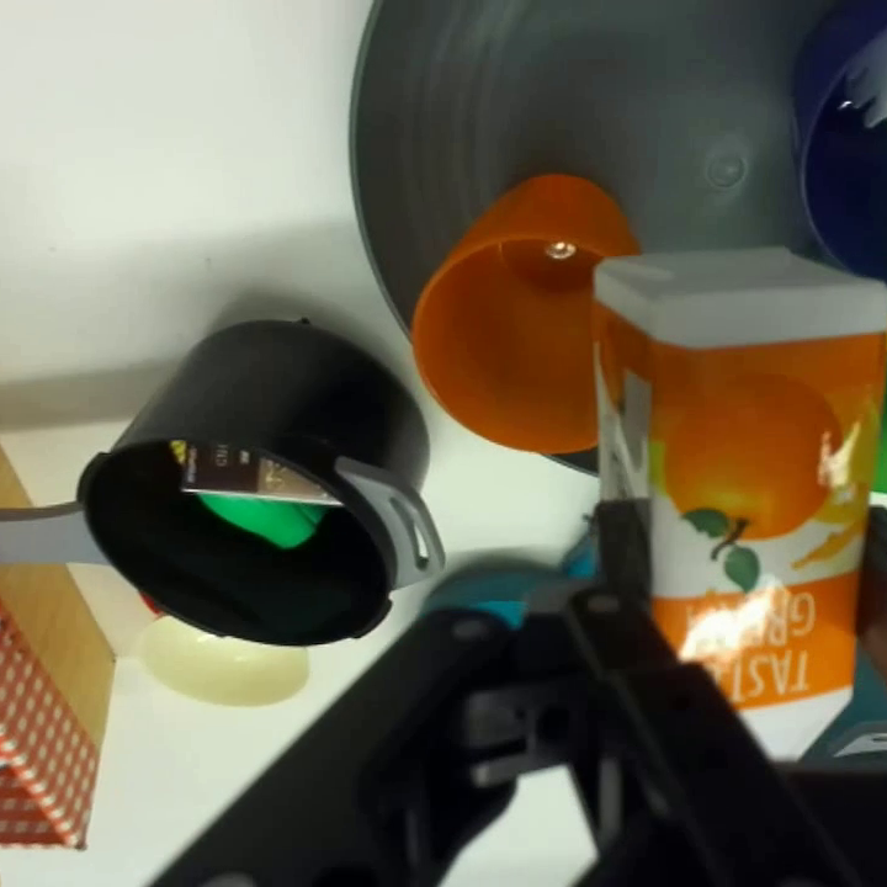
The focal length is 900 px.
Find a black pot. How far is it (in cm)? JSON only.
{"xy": [280, 392], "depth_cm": 32.4}
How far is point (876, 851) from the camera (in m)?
0.085
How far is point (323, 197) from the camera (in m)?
0.338
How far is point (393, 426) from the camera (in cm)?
35.2
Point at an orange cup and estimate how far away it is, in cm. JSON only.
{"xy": [499, 334], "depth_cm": 33.0}
